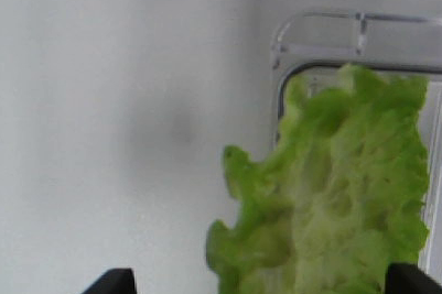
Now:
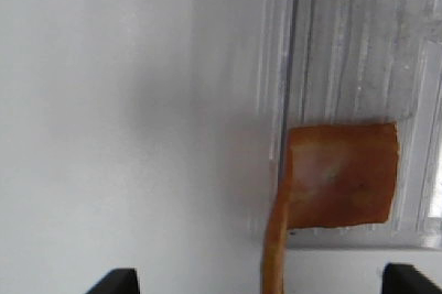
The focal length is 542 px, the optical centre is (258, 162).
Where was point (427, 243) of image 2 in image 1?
out of view
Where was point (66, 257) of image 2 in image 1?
out of view
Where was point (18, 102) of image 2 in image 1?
out of view
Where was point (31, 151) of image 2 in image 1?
out of view
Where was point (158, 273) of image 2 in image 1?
out of view
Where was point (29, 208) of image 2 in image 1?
out of view
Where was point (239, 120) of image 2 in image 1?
out of view
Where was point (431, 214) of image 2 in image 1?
out of view
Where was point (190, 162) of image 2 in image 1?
out of view
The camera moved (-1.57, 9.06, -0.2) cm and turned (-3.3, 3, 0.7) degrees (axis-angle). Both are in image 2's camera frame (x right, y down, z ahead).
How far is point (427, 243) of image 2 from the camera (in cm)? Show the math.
Match in image 1: out of view, so can't triangulate
Estimated depth ≈ 23.5 cm
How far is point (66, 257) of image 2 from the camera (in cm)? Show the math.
Match in image 1: out of view, so can't triangulate
Estimated depth ≈ 21.9 cm
